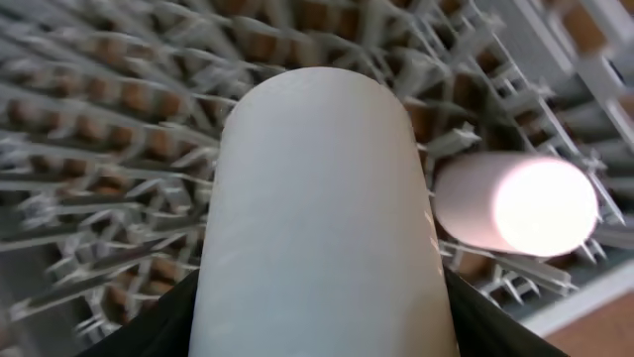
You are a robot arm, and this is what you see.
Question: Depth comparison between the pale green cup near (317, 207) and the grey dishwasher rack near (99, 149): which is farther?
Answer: The grey dishwasher rack.

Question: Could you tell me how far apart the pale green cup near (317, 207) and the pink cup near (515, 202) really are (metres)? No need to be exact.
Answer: Around 0.15 m.

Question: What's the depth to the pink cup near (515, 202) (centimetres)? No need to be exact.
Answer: It's about 18 cm away.

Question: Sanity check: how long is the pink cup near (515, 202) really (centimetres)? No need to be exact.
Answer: It measures roughly 11 cm.

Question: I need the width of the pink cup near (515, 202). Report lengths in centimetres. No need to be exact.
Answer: Probably around 6 cm.

